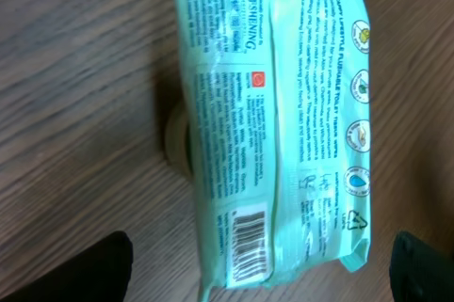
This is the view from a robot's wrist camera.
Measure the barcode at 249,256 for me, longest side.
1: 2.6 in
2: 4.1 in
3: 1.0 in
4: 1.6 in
3: 1.0 in
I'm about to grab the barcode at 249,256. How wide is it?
0.5 in
